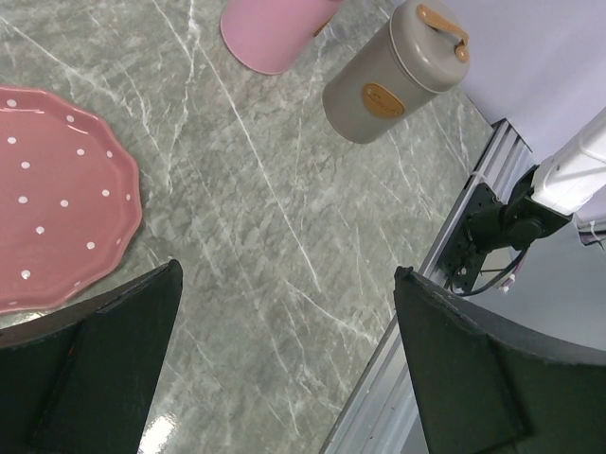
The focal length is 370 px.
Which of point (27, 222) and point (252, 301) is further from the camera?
point (252, 301)

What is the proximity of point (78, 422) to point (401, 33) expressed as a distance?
41.8 cm

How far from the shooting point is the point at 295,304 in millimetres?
421

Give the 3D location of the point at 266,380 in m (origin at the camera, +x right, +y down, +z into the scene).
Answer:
(-0.037, 0.157, 0.384)

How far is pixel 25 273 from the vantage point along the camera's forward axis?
30.1cm

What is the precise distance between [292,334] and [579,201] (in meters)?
0.369

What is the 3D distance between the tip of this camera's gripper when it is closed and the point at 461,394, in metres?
0.079

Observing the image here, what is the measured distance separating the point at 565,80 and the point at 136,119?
0.689m

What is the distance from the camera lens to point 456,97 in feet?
2.214

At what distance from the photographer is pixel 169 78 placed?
41.4cm

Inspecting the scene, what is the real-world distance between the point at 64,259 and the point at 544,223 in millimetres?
535

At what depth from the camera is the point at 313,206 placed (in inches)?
18.29

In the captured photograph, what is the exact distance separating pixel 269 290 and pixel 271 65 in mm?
281

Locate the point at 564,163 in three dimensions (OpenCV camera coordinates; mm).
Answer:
(299, -75, 416)

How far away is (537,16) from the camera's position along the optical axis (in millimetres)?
591

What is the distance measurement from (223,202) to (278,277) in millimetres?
103

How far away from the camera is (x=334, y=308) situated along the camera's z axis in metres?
0.443

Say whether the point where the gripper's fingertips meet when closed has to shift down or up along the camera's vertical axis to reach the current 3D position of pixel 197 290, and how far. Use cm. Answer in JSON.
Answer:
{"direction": "down", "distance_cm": 4.4}

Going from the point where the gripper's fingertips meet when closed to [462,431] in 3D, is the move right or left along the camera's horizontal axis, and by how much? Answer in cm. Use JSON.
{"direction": "right", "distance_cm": 4.4}

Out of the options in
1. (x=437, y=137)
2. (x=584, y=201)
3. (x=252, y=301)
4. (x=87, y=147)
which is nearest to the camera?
(x=87, y=147)

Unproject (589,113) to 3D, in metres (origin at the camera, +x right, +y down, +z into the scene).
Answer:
(0.508, -0.204, 0.648)

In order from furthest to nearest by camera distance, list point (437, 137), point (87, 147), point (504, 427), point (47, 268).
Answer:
point (437, 137), point (87, 147), point (47, 268), point (504, 427)

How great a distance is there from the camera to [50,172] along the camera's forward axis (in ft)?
1.072

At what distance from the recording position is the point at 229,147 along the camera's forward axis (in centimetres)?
42.9

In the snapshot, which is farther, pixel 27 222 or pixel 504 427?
pixel 27 222

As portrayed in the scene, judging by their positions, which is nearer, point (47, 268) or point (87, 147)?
point (47, 268)

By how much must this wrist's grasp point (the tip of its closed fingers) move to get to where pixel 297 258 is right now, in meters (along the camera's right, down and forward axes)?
(0.001, 0.017, 0.287)
